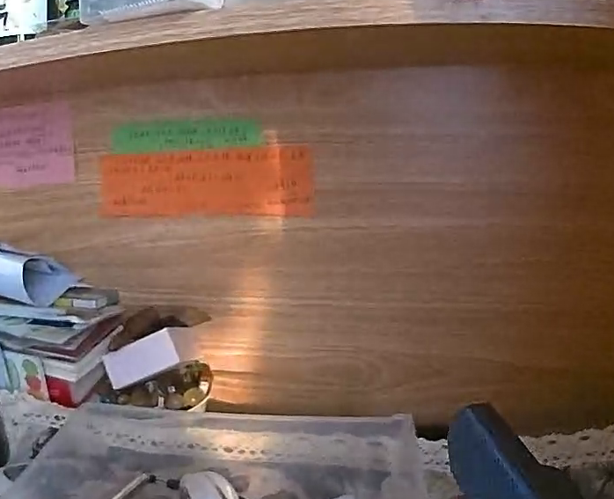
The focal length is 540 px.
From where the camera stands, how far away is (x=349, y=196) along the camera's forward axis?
47.3 centimetres

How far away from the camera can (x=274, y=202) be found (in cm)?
48.2

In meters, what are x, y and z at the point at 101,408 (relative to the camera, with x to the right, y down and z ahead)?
(-0.159, 0.126, 0.393)

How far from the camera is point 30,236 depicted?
20.44 inches

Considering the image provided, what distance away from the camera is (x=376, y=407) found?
20.23 inches

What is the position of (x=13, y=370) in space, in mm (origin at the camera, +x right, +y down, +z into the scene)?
(-259, 109, 426)

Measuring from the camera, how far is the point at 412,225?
1.546 ft

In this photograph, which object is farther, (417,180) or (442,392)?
(442,392)

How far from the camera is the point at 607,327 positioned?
0.463 m

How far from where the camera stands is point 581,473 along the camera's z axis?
38.4 cm

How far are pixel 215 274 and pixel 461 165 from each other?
24.5 cm

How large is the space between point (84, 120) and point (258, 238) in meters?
0.204

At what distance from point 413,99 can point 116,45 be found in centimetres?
26.9

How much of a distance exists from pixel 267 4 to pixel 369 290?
30.1cm

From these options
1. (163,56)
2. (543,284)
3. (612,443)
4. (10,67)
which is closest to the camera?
(10,67)

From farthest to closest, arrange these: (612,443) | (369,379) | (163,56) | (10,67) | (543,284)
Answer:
(369,379)
(543,284)
(612,443)
(163,56)
(10,67)

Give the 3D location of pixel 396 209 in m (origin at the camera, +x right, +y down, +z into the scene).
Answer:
(0.078, -0.035, 0.470)

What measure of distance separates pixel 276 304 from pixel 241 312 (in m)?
0.035

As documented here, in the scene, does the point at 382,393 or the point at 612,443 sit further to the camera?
the point at 382,393

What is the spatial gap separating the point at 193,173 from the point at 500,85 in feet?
0.933

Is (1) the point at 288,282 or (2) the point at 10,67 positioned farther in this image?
(1) the point at 288,282

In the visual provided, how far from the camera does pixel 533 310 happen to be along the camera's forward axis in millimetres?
472

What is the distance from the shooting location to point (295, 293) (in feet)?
1.638
